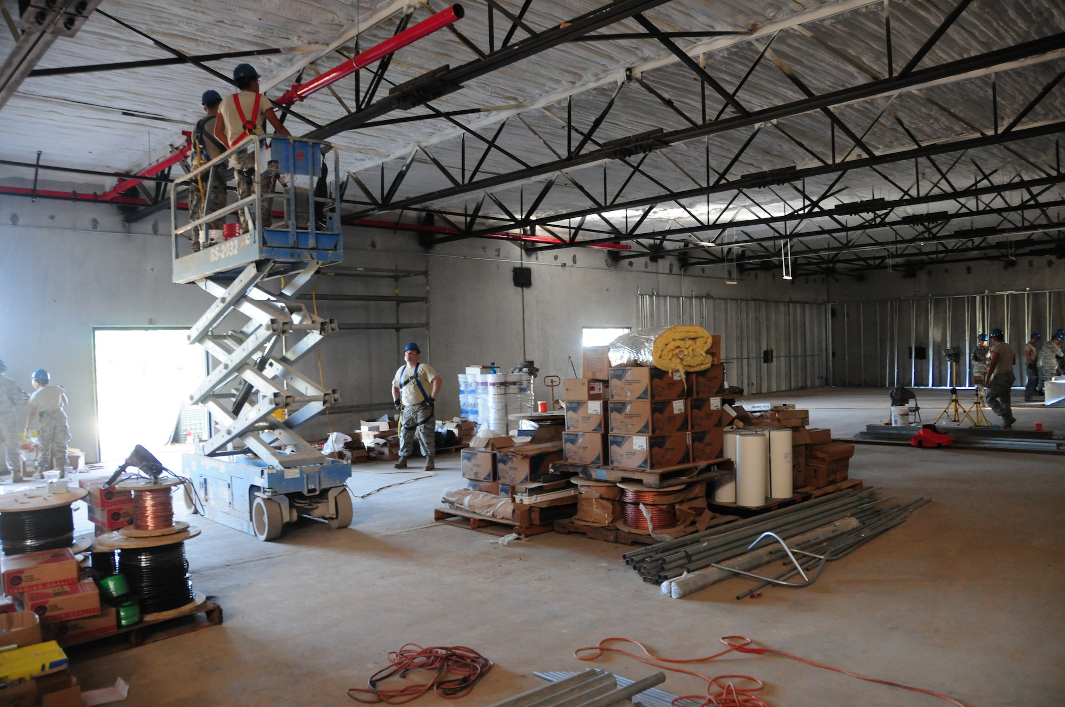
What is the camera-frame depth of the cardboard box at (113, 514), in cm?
539.1
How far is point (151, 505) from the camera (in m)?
5.113
